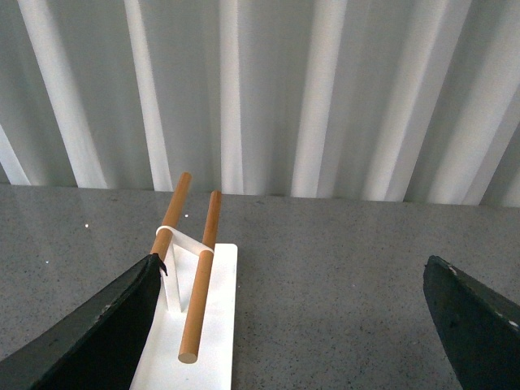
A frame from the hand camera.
After a 30 cm push forward along its pointing axis, is the end effector still shy of the white stand located at (159, 370)?
(a) Yes
(b) No
(b) No
Self-check: in my camera frame, up or down to aim at the white stand located at (159, 370)?
(a) up
(b) down
(b) down
Where does the white stand located at (159, 370) sit laterally compared with the fingertips?
(a) 11.3 cm to the right
(b) 11.3 cm to the left
(b) 11.3 cm to the left
